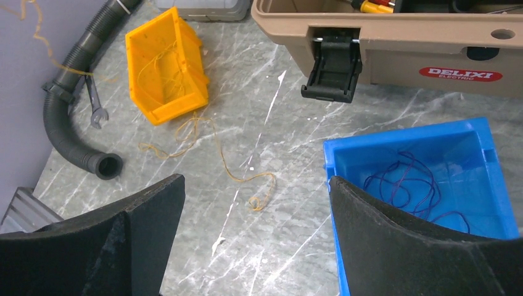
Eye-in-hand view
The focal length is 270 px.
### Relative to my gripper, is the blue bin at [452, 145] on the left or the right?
Right, judging by the image.

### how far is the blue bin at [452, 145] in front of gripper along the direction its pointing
0.103 meters more.

